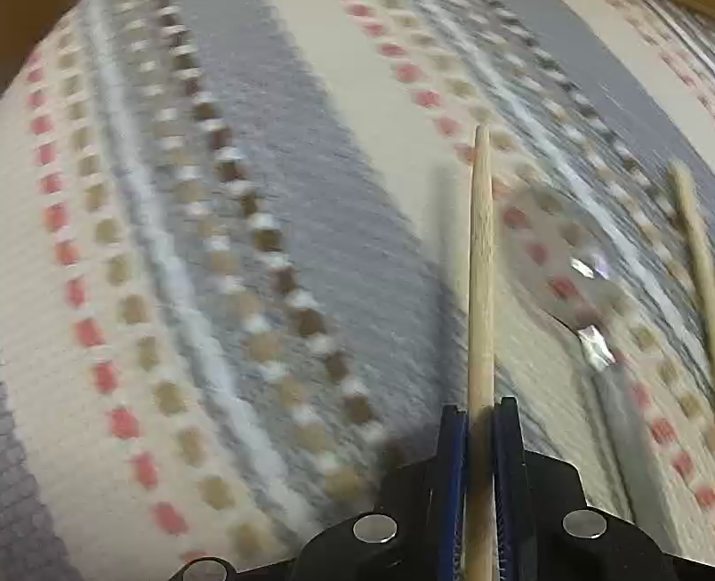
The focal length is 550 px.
<question>Depth reading at the wooden chopstick at x=480, y=266? Round it.</question>
<answer>0.15m.</answer>
<question>Work out how far the point at x=302, y=481 is from the camera's viewpoint. Round it.</question>
<answer>0.13m.</answer>
<question>How far back from the lens is the striped cloth at x=198, y=229? Round it.</question>
<answer>0.15m.</answer>
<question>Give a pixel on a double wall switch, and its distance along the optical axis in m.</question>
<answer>I'd need a view that shows the double wall switch, and this one doesn't.</answer>
